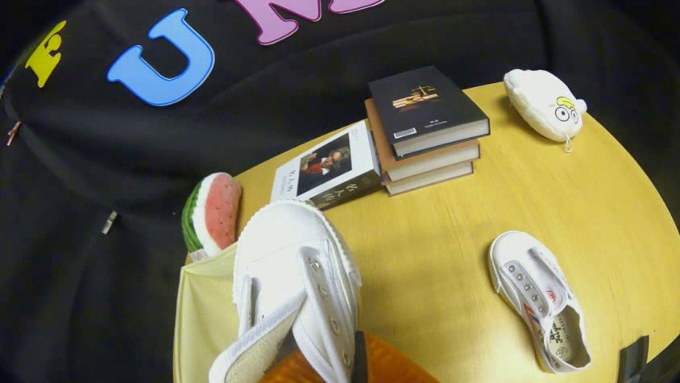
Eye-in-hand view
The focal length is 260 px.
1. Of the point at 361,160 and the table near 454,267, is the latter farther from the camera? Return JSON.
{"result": false}
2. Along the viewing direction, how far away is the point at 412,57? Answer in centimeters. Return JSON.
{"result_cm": 65.7}
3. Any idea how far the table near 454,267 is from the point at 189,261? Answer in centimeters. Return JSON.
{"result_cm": 75.2}
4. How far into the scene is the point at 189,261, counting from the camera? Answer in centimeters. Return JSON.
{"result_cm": 71.4}
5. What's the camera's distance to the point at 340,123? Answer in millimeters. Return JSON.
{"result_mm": 811}
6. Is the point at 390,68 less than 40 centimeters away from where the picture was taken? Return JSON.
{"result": false}
